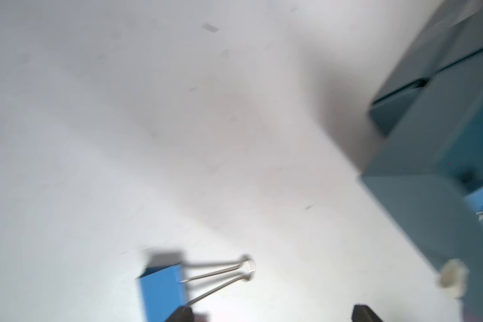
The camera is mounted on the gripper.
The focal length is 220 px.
Operator: What's the left-right separation from the fingertips to the blue binder clip at (163, 288)?
(A) left by 3.5 inches
(B) right by 3.5 inches
Robot: A
Operator: Advance the TCP 6 inches along its approach direction: would it remain short of the blue binder clip at (163, 288)?
(A) Yes
(B) No
Robot: B
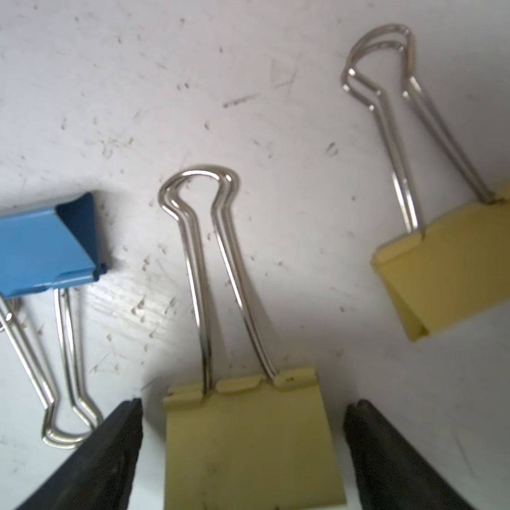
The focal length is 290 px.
Operator: What's the left-right separation from the fingertips to the blue clip at (28, 252)?
(A) left by 2.5 inches
(B) right by 2.5 inches
Robot: A
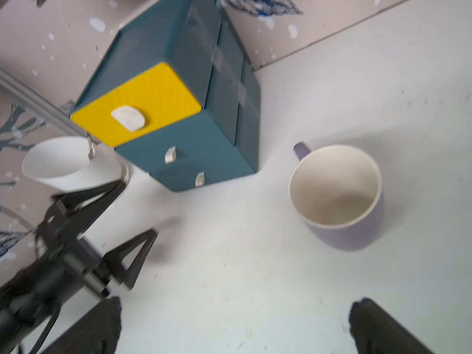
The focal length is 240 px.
Operator: What's the left-right separation from the fingertips to the lilac mug at (335, 186)?
(A) left by 4.6 inches
(B) right by 4.6 inches
Robot: B
